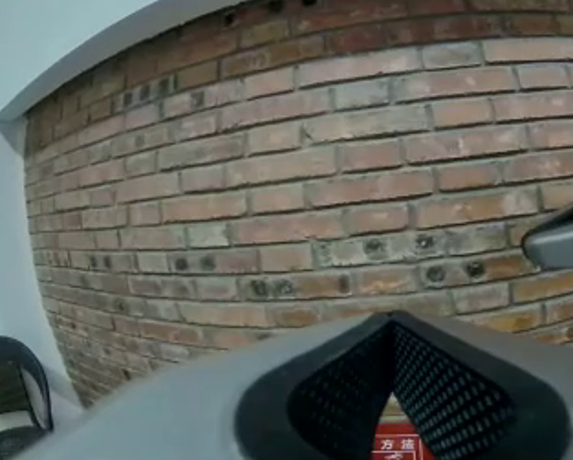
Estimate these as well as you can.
What's the z-distance of point (x=330, y=297) from the camera? Answer: 54.7 cm
Estimate the distance between the camera and point (x=478, y=52). Answer: 35.3 cm
point (x=438, y=44) or point (x=259, y=277) nearer to camera Answer: Point (x=438, y=44)
What is the distance between the camera and point (x=495, y=275)? Answer: 41.3 cm
How far from the camera would you say point (x=447, y=134) is? Answer: 40.6 cm
How far from the camera would you say point (x=469, y=189) is? Answer: 41.0 cm
